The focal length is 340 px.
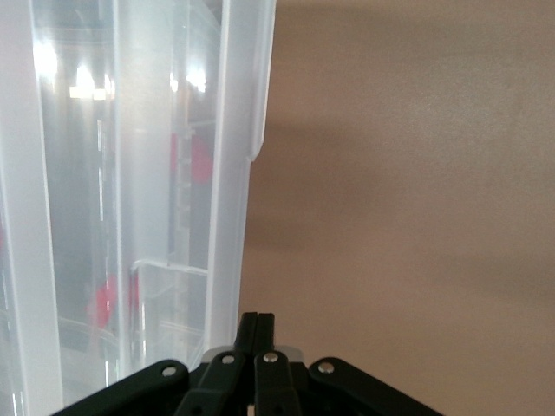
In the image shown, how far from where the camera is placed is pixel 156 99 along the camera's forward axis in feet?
0.774

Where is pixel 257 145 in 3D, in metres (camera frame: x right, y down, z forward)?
(-0.011, -0.033, 0.173)

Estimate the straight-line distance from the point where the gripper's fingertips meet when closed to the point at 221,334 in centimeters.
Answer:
3.3

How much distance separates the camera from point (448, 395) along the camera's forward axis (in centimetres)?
31.8

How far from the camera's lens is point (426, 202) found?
283 millimetres

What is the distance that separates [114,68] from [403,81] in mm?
215

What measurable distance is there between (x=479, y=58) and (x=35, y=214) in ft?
1.101

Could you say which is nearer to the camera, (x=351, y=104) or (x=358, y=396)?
(x=358, y=396)

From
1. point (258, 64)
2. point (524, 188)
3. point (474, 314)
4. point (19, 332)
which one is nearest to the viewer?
point (258, 64)

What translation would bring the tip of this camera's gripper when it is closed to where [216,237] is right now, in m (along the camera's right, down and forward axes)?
(-0.021, -0.046, 0.007)

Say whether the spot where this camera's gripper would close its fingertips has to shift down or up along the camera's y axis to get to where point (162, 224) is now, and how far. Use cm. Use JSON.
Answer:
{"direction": "up", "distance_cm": 4.9}

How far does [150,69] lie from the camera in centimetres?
23.2

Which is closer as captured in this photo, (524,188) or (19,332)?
(19,332)

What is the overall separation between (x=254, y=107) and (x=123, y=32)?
0.437 feet

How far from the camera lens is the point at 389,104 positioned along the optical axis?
27.2 cm

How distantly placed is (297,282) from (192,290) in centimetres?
10.7

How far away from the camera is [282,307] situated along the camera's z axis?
1.095 ft

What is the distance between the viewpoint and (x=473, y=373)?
1.012 feet

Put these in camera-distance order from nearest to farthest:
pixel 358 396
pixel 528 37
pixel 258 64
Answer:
1. pixel 358 396
2. pixel 258 64
3. pixel 528 37

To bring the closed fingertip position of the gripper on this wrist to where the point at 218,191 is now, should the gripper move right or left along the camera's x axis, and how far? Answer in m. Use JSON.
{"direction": "left", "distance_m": 0.019}

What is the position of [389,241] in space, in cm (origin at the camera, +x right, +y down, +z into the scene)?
(9.8, 2.8, 29.7)

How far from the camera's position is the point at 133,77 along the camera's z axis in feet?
0.761

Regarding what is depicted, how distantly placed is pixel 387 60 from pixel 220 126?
6.87 inches

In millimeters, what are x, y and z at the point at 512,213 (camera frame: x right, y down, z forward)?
(189, 3, 271)

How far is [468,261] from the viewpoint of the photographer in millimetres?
286

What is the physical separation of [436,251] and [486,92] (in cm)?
13.4

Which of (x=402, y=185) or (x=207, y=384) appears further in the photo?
(x=402, y=185)
